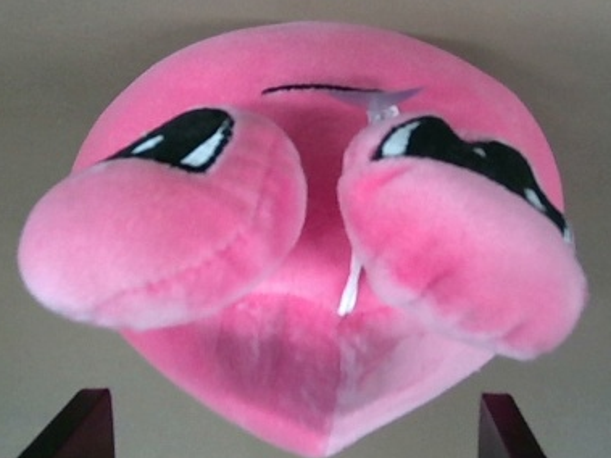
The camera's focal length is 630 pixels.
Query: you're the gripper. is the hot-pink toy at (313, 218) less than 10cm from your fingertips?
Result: yes
